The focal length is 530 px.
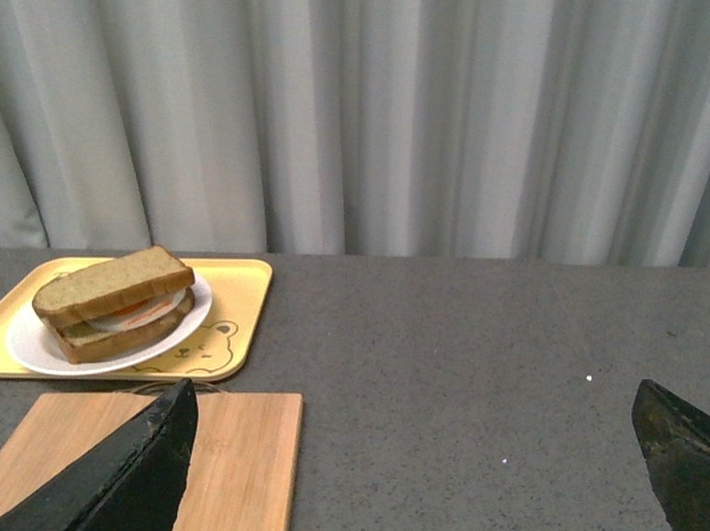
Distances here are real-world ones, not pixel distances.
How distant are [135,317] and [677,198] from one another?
668 mm

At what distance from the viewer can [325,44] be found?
2.043 feet

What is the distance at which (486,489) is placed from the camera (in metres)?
0.407

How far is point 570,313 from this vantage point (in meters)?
0.617

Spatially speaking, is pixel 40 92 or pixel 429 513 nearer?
pixel 429 513

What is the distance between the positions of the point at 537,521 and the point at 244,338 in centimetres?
33.4

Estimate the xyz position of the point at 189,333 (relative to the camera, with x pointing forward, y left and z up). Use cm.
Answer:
(52.4, 16.3, -6.7)

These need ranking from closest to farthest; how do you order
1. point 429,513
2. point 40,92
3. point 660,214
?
point 429,513 < point 40,92 < point 660,214

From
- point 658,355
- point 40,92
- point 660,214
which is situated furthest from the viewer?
point 660,214

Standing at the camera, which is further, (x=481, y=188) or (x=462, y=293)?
(x=481, y=188)

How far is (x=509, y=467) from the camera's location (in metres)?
0.424

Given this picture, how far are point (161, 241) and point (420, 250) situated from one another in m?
0.372

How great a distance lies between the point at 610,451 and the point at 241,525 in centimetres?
30.3

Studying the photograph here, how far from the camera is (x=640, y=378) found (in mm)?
518

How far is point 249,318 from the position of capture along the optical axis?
23.80 inches

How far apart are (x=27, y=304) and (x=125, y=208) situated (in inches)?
6.78

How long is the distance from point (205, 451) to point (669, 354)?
0.470 metres

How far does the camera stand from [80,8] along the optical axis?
59.1cm

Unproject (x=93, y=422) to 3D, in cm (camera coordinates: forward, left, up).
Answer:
(45.3, 22.4, -13.5)

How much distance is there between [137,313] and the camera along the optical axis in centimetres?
52.5

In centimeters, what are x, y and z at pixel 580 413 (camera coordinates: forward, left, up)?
(47.6, -20.5, -13.4)

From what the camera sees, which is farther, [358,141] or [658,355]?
[358,141]

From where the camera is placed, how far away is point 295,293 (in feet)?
2.163
